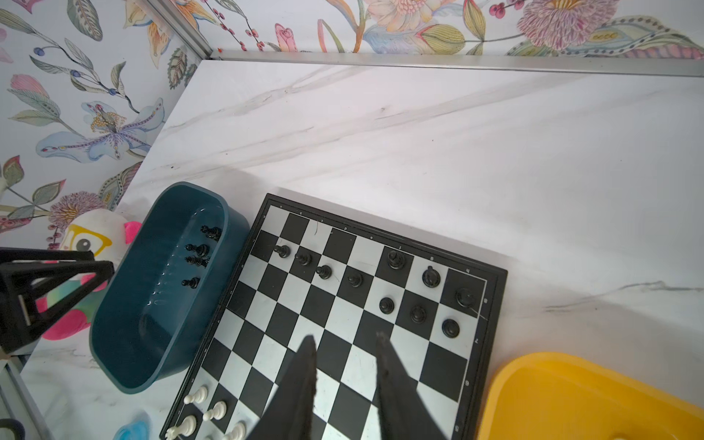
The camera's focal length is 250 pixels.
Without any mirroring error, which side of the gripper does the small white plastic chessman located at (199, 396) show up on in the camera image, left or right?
left

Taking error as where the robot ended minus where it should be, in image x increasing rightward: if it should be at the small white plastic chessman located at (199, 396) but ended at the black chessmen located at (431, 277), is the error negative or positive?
positive

